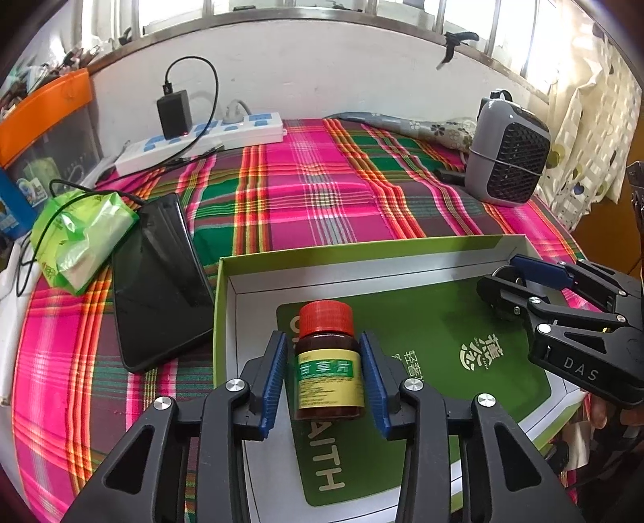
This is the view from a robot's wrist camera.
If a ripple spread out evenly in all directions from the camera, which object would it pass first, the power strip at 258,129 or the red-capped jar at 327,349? the red-capped jar
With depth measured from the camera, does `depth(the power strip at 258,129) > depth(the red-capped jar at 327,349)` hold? yes
